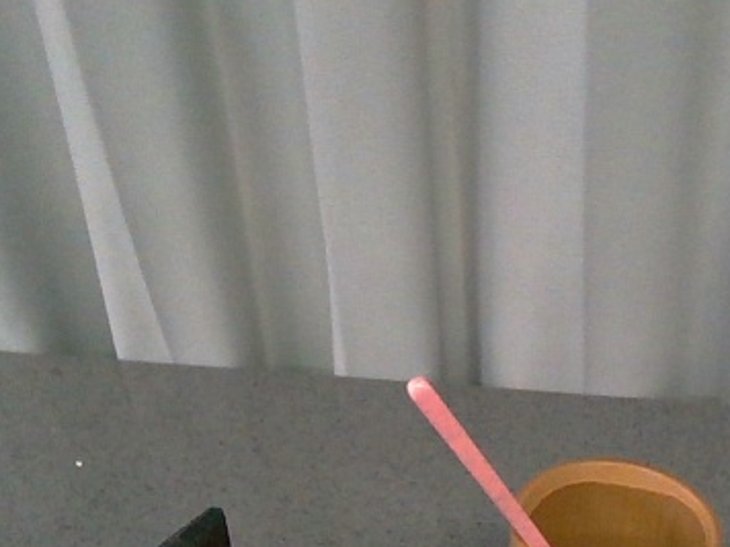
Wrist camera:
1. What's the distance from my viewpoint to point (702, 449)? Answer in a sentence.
The camera sees point (702, 449) at a depth of 53.4cm.
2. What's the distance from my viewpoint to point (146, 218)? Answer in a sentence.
The camera sees point (146, 218) at a depth of 64.6cm.
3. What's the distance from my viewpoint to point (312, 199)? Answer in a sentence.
The camera sees point (312, 199) at a depth of 60.9cm.
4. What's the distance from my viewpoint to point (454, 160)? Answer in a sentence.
The camera sees point (454, 160) at a depth of 59.9cm.
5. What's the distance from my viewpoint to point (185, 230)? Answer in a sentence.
The camera sees point (185, 230) at a depth of 65.2cm.
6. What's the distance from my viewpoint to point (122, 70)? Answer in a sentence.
The camera sees point (122, 70) at a depth of 59.2cm.
